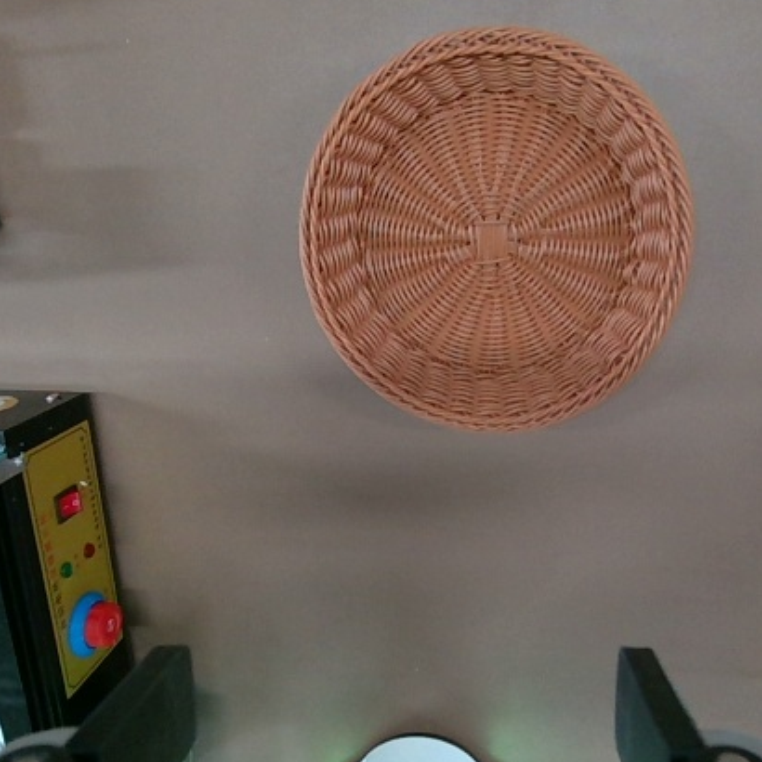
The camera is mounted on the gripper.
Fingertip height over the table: 47 cm
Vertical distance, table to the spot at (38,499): 10 cm
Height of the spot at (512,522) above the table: 0 cm
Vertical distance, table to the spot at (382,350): 3 cm
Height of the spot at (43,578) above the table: 11 cm
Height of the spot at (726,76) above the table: 0 cm
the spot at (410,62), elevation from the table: 5 cm
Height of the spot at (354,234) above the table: 2 cm
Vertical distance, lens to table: 61 cm
